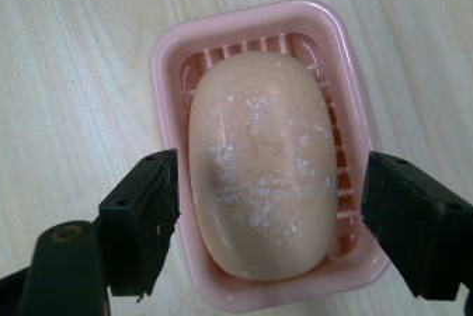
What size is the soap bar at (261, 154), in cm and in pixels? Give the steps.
Real span ≈ 9.0 cm
Opposite edges: (257, 52), (268, 280)
Span in the image = √((268 − 257)² + (280 − 52)²) = 228 px
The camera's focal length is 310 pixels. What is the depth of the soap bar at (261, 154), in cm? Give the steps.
Distance = focal length × real span / span in the image = 310 × 9.0 / 228 = 12.2 cm
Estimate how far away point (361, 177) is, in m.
0.129
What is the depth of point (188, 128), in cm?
12.9
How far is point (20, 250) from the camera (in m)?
0.157
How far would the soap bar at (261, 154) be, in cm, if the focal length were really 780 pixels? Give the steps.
Distance = focal length × real span / span in the image = 780 × 9.0 / 228 = 30.8 cm
